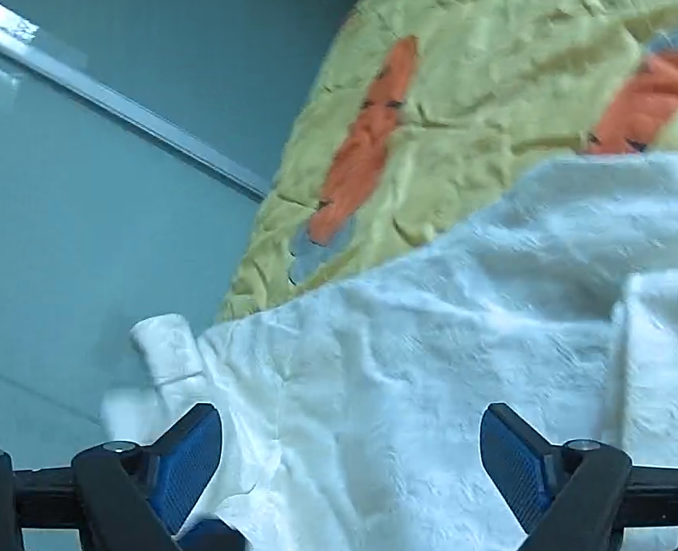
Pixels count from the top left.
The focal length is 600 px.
measured depth of the spot at pixel <262, 294> - 494mm.
measured depth of the spot at pixel <455, 523> - 189mm.
measured depth of the spot at pixel <157, 17> - 1005mm.
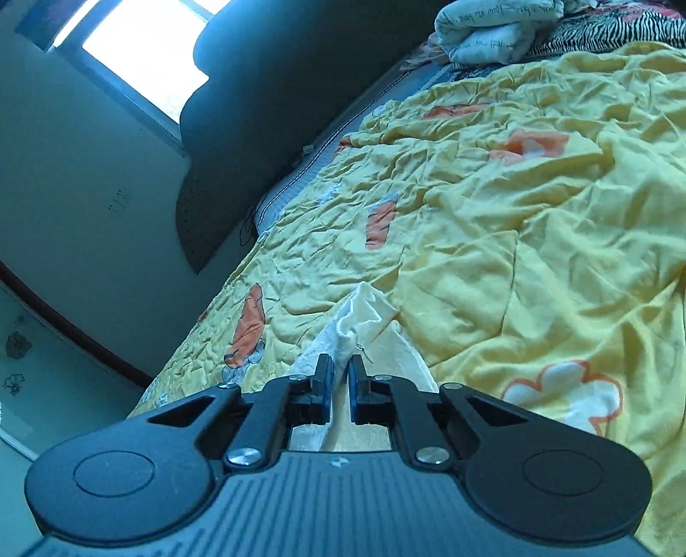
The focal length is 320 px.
measured depth of the spot at pixel <508, 367> - 158mm.
measured depth of the spot at pixel <139, 232> - 1280mm.
measured depth of the spot at pixel <145, 357> - 1515mm.
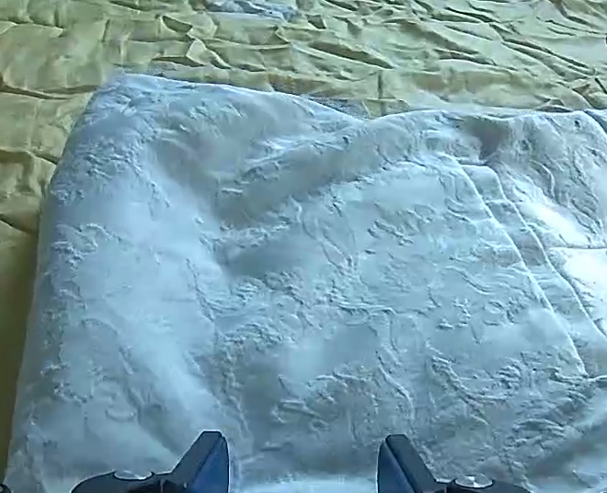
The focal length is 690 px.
measured depth of the spot at pixel <545, 481> - 154mm.
measured depth of the spot at pixel <229, 38> - 476mm.
measured depth of the spot at pixel <529, 171> - 270mm.
